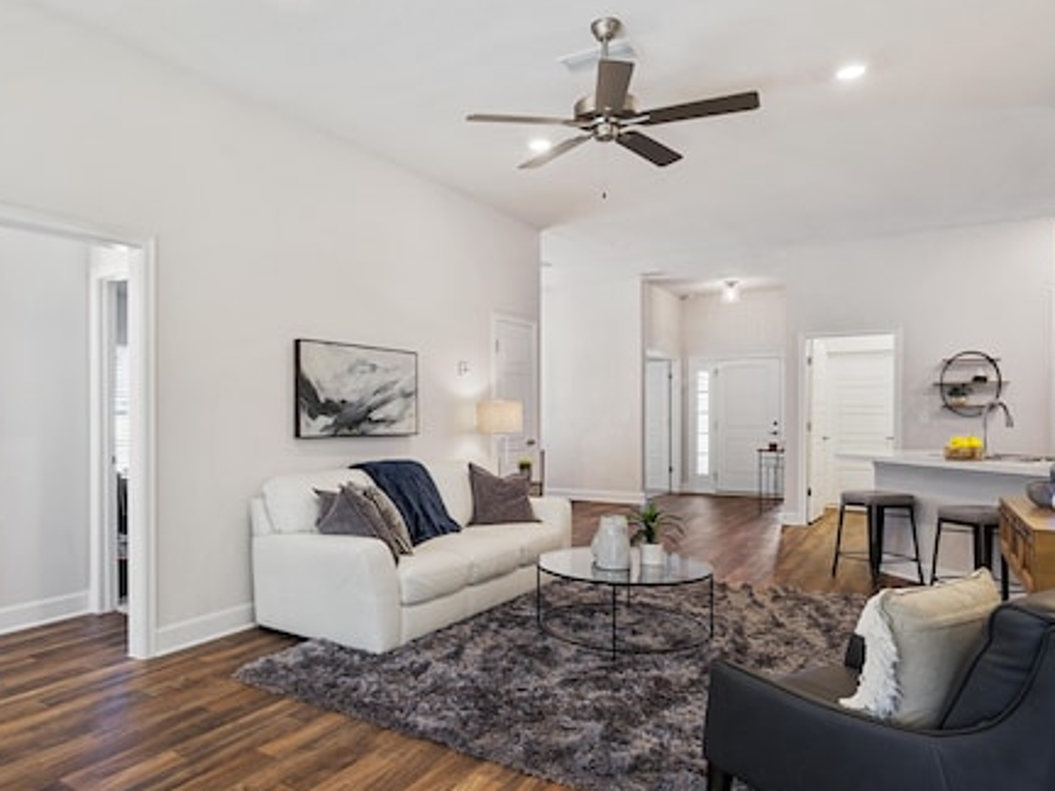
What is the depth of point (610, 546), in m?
3.92
